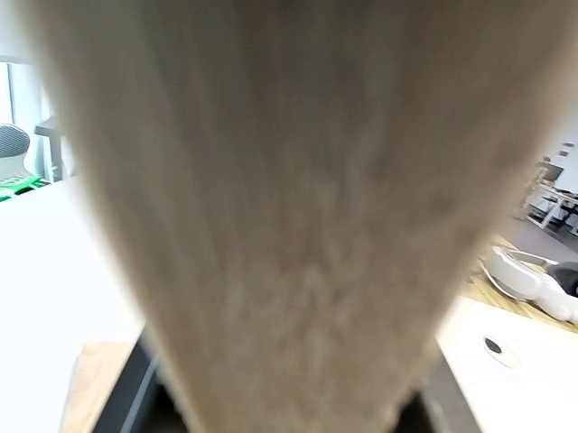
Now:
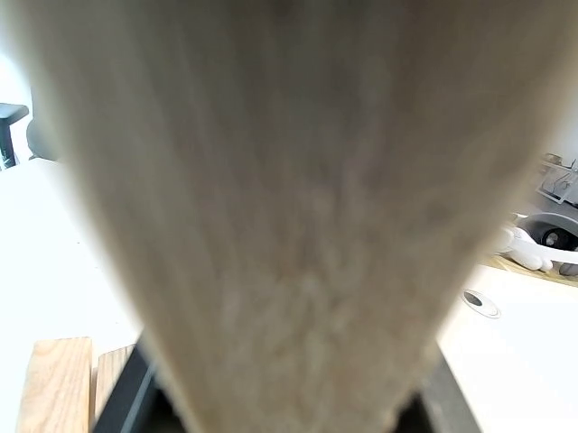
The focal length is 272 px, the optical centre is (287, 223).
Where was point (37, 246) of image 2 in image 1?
[89, 256]
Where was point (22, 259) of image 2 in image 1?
[75, 266]
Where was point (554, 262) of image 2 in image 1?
out of view
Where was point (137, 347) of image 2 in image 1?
on the gripper
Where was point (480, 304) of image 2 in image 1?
[500, 352]
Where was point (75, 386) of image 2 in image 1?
hidden
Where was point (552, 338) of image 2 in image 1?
[573, 394]
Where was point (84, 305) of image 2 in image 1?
[125, 313]
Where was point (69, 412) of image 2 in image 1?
hidden
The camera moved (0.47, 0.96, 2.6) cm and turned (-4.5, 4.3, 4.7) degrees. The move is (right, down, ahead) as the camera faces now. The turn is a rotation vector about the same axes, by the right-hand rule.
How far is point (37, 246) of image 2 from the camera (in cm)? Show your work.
Same point in image 1: (89, 256)
Lens distortion: small
Corrected for the turn = (89, 256) rotated by (4.5, -4.3, -4.7) degrees = (61, 254)
Disparity in x = 61 - 37 = 24 px
Pixels from centre = 61 - 287 = -226 px
Depth = (focal length * move right - pixels from centre * move ahead) / disparity = (272 * 0.47 - (-226) * 2.6) / 24 = (127.84 - (-587.6)) / 24 = 715.44 / 24 = 29.8 cm
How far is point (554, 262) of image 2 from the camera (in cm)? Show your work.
Same point in image 1: out of view, so can't triangulate
Estimated depth ≈ 58.2 cm
